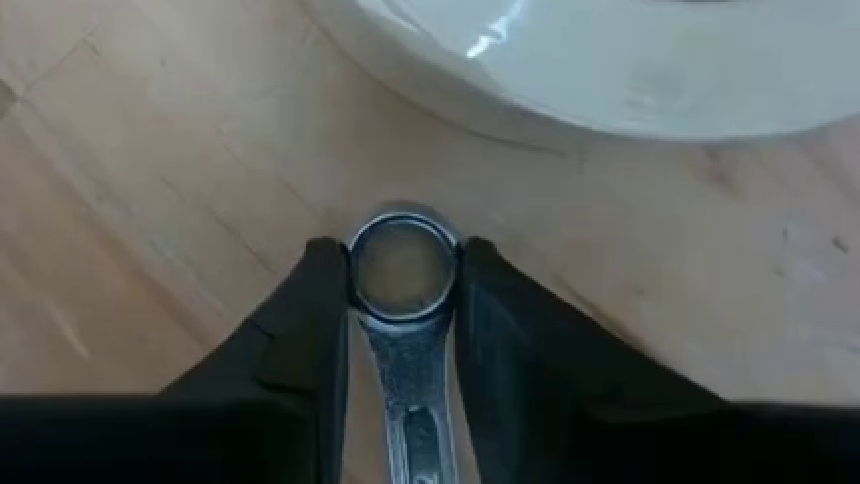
depth at the wrench seen at (400, 280) (mm)	100
